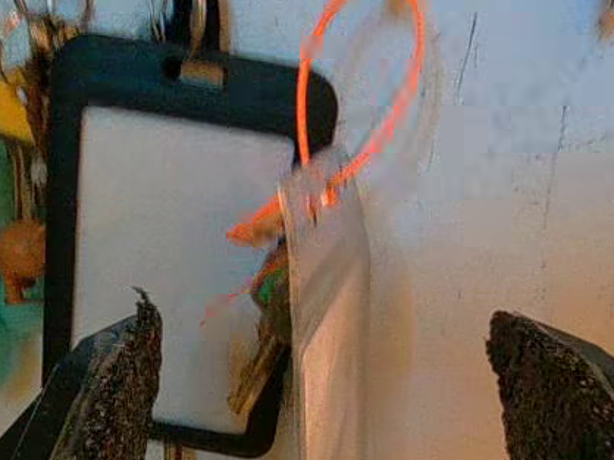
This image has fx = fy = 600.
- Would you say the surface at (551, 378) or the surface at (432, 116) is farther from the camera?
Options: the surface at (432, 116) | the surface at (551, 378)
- the surface at (432, 116)
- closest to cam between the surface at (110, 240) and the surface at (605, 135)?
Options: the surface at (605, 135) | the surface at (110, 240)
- the surface at (605, 135)
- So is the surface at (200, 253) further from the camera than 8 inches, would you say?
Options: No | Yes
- No
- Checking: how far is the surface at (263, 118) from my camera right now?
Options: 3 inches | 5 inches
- 5 inches
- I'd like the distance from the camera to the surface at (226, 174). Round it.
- 5 inches
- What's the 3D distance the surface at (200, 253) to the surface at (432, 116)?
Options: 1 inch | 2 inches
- 2 inches
